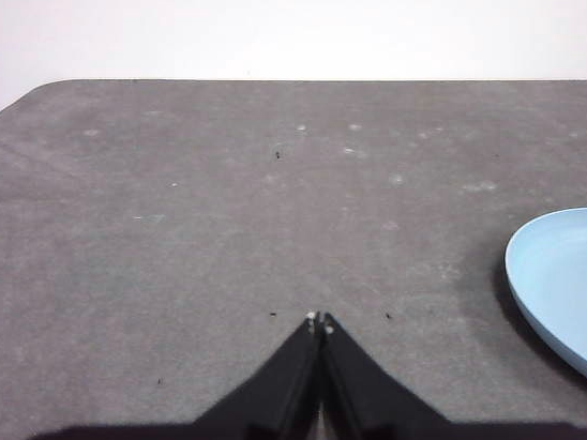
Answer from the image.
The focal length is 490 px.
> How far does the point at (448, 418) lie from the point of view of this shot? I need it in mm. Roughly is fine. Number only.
238
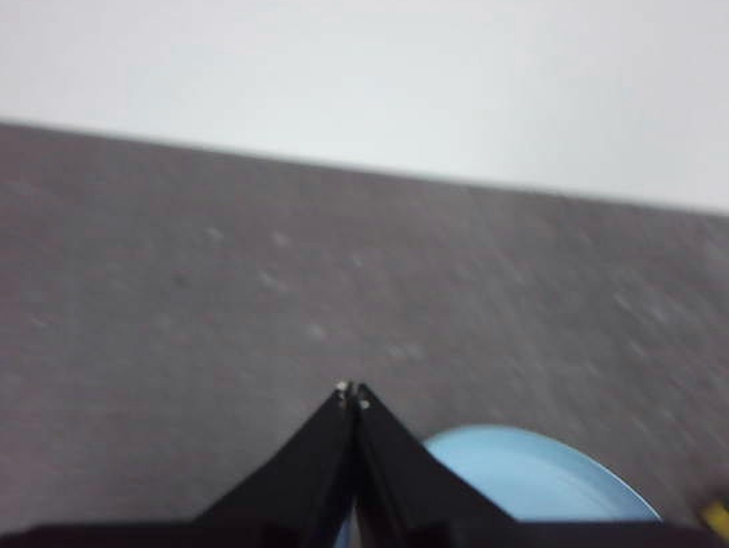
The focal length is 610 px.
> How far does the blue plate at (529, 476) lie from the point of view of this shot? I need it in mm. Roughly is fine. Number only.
427
